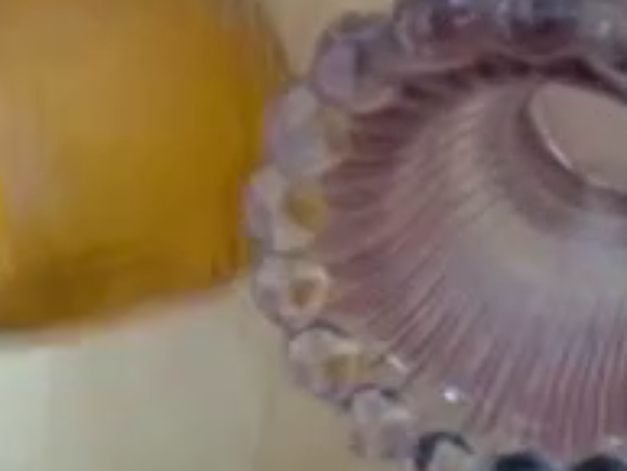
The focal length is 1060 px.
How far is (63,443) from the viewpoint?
0.741 ft

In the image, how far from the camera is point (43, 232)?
0.138 meters

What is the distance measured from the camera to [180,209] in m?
0.150

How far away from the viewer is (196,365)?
20.2cm

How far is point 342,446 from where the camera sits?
0.646ft

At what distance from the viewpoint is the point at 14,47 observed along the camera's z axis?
15.0cm

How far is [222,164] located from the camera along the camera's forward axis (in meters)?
0.153

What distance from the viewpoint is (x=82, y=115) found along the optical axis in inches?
5.69

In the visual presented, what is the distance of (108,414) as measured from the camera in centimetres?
21.7
